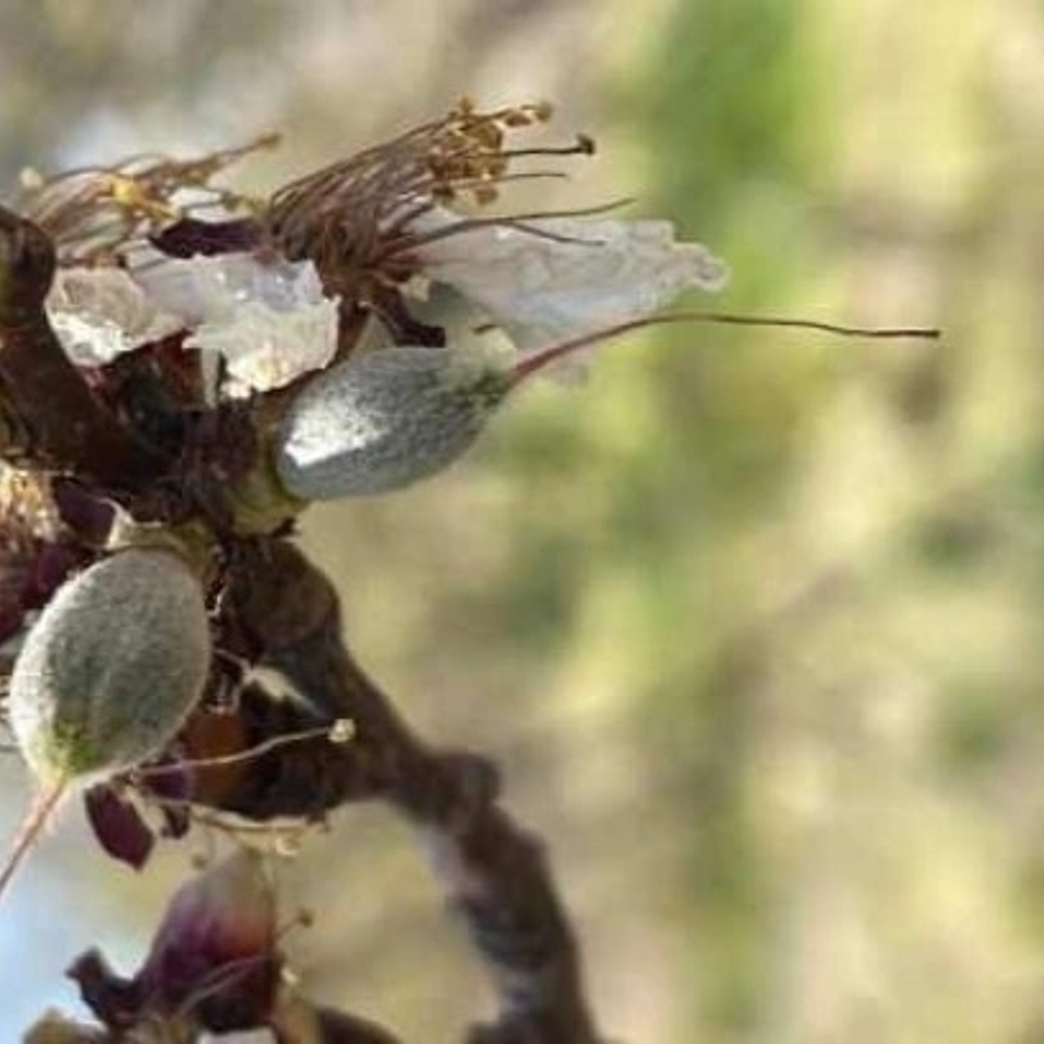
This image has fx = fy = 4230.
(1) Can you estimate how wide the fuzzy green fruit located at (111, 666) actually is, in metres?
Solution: 0.007 metres
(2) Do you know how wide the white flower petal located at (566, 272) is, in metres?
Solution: 0.005 metres
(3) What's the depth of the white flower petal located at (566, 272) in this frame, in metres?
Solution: 0.181 metres
